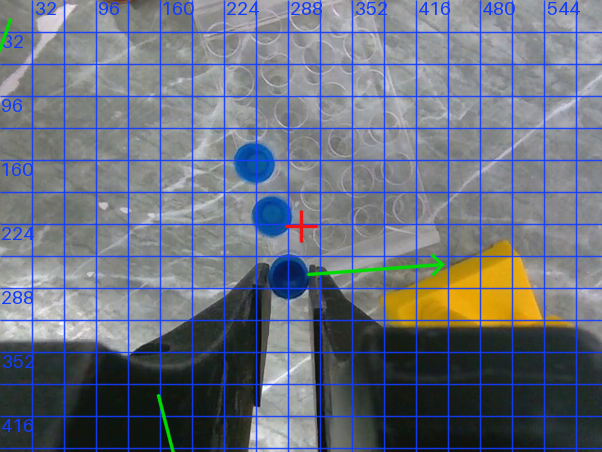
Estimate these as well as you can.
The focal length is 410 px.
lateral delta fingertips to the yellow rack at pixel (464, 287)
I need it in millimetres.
Should be 87 millimeters to the right.

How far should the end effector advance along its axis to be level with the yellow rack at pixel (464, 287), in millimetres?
Close to 29 millimeters.

